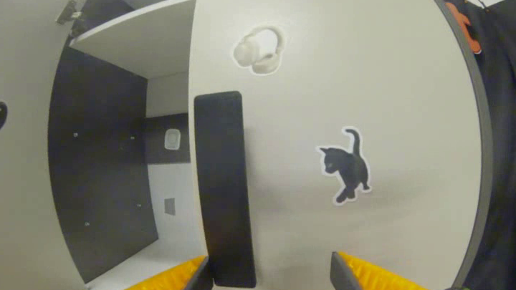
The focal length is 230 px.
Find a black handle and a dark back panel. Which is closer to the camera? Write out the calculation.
Black handle: pixel (224, 186), depth ≈ 13.3 cm
Dark back panel: pixel (102, 172), depth ≈ 33.6 cm
Compare the depths: 13.3 < 33.6
Answer: black handle
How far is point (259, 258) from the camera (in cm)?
16.7
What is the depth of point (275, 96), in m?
0.161
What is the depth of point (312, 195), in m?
0.161
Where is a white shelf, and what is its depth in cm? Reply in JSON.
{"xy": [138, 36], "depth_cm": 27.9}
